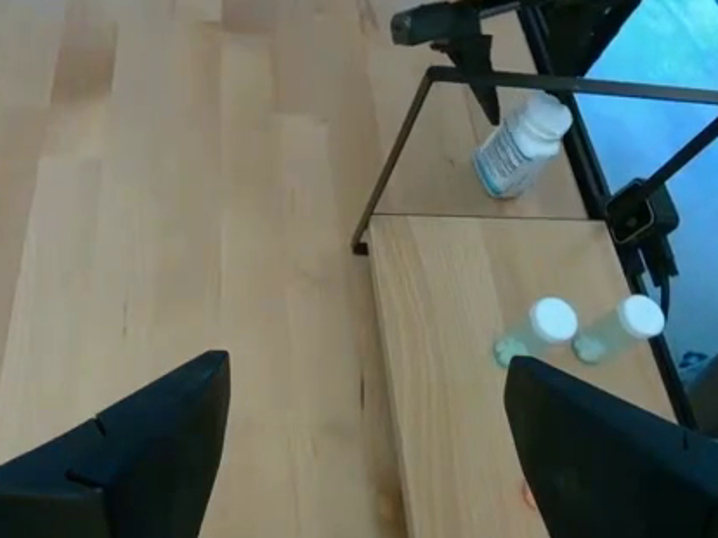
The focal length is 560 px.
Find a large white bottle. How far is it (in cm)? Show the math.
Position in the image: (519, 146)
Edges: (485, 187), (560, 103)
Size in pixels = √((560 - 485)² + (187 - 103)²) = 113 px
True size ≈ 8.9 cm
Depth = focal length × true size / size in pixels = 560 × 8.9 / 113 = 44.1 cm
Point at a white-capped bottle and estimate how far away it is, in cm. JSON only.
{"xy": [547, 330], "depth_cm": 32.0}
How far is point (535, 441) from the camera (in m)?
0.093
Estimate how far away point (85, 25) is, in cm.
50.9
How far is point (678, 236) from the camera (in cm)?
163.7
